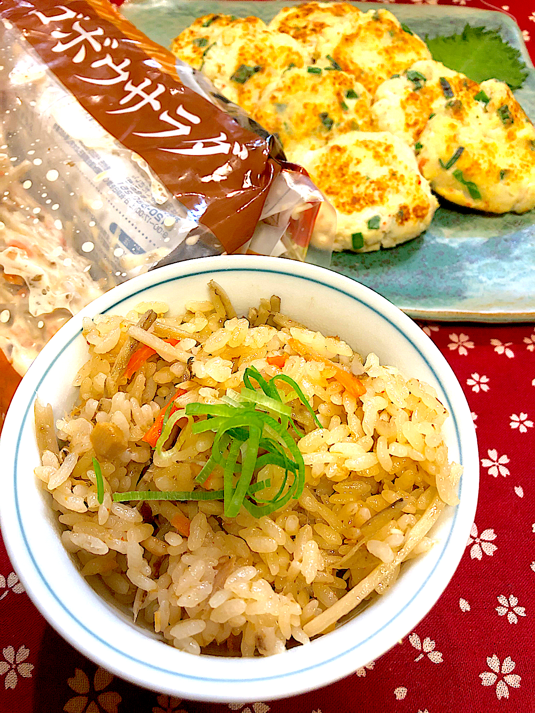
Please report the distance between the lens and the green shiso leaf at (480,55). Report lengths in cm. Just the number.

33.5

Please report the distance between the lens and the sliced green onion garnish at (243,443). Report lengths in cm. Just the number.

15.7

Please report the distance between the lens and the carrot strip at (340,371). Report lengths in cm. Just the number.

17.4

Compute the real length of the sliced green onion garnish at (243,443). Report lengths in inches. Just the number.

1.8

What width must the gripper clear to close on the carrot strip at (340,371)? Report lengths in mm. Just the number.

3

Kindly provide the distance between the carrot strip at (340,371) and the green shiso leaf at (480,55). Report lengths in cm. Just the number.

22.6

